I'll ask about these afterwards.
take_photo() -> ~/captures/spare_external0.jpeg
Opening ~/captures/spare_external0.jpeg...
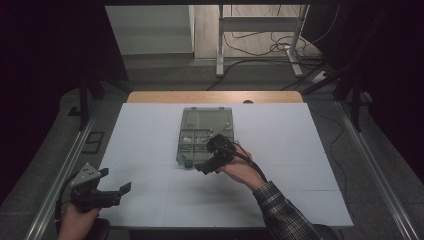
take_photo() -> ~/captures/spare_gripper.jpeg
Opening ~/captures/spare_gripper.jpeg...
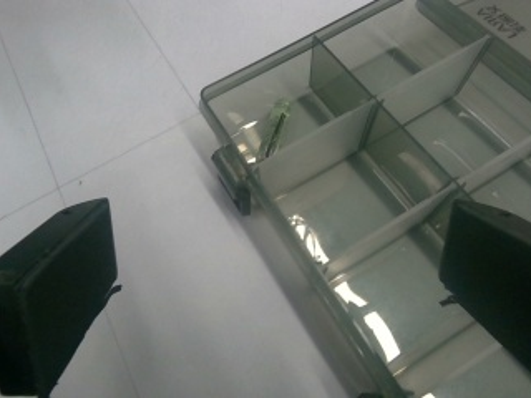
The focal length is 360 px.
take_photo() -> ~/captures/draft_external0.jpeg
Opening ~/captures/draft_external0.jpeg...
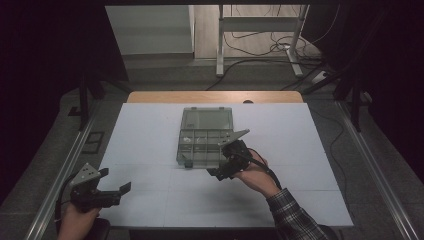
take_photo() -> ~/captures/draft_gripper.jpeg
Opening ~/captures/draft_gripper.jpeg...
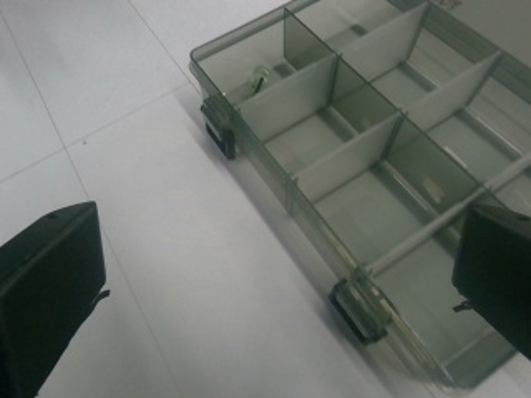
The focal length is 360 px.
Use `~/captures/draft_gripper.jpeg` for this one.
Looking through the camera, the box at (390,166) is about 20 centimeters away.
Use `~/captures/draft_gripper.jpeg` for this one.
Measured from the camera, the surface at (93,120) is 23 centimeters away.
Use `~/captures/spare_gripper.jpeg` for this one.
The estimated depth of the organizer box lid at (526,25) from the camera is 22 centimeters.
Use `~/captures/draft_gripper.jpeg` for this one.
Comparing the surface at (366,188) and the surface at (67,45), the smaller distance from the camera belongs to the surface at (366,188).
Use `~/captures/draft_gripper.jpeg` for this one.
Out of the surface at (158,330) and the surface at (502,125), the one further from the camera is the surface at (502,125).
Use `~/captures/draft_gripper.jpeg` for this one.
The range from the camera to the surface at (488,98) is 22 centimeters.
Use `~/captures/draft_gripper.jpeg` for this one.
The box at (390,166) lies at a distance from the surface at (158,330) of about 15 centimeters.
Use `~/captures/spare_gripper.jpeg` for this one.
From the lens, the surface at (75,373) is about 16 centimeters away.
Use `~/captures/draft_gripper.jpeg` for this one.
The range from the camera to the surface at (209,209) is 20 centimeters.
